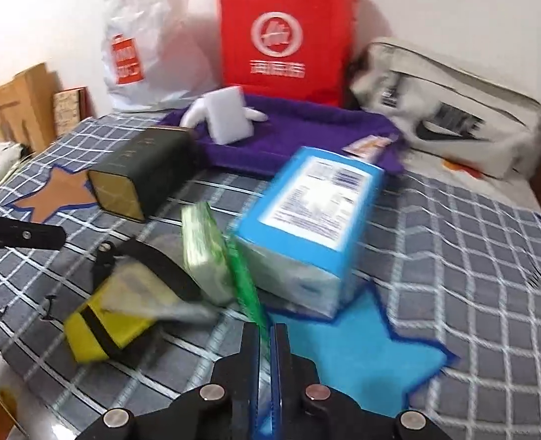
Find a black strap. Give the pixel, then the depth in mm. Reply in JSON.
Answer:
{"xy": [98, 330], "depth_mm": 187}

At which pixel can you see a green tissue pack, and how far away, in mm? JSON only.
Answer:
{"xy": [209, 249], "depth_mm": 213}

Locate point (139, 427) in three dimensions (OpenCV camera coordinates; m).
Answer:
(-0.034, 0.053, 0.061)

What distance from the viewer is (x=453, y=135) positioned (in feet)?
1.404

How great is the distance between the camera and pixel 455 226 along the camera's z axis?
1.075 feet

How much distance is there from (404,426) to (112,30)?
2.187 ft

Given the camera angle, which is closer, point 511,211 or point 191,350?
point 191,350

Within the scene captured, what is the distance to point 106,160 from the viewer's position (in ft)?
1.012

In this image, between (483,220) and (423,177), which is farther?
(423,177)

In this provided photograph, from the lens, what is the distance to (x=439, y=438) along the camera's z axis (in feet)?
0.167

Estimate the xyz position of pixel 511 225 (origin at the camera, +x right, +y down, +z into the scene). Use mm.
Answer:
(343, -3, 338)

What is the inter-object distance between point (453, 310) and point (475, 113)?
354mm

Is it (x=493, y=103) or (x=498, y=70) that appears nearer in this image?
(x=493, y=103)

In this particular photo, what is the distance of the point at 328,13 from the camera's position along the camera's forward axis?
1.348 ft

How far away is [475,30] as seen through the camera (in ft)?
1.358

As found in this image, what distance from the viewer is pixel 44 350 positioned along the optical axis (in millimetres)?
192

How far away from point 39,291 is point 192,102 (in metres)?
0.443

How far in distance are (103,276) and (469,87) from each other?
0.579 metres

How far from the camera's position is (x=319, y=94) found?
508 millimetres

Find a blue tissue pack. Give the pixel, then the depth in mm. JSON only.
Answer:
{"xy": [308, 219], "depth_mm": 239}
